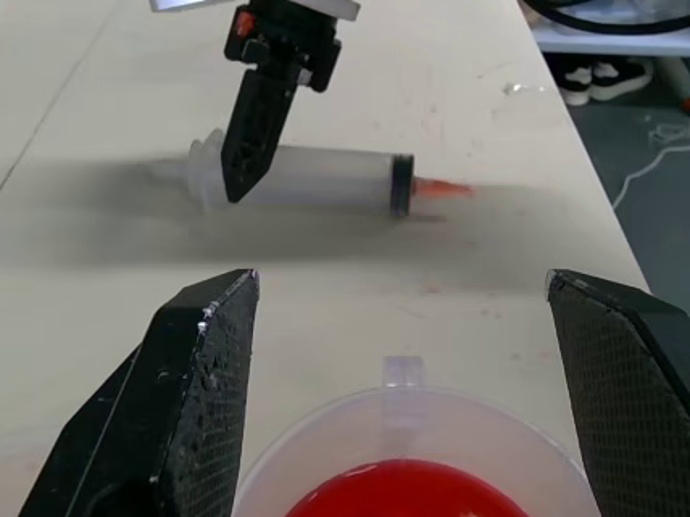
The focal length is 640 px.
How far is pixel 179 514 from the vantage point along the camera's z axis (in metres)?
0.063

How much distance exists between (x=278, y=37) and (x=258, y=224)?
104 mm

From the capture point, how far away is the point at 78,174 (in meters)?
0.404

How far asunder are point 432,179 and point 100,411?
1.154ft

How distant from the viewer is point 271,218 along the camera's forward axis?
0.370 m

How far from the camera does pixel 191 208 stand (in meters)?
0.375

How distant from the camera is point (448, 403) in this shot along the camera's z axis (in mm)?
184

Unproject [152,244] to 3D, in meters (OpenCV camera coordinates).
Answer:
(-0.108, -0.008, 0.357)

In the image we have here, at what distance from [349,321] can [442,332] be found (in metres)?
0.046

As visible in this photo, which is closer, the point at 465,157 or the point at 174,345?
the point at 174,345

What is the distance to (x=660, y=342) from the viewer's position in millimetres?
71

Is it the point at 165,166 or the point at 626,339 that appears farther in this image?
the point at 165,166

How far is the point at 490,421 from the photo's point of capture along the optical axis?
0.596 feet

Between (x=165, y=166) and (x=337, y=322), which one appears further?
(x=165, y=166)

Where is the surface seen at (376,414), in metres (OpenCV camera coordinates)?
(0.009, 0.046, 0.188)

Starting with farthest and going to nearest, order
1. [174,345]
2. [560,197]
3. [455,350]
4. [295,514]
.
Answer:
[560,197] → [455,350] → [295,514] → [174,345]

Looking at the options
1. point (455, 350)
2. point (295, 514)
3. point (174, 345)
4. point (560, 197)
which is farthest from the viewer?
point (560, 197)

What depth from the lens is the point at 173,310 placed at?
0.253 ft

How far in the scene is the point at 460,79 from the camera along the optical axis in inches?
19.53

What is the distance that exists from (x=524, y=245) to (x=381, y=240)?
0.266ft

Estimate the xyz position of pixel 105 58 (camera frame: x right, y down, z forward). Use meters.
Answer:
(-0.198, -0.165, 0.522)

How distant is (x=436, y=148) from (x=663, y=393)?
14.53 inches

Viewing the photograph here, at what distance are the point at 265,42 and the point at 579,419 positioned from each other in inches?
11.00
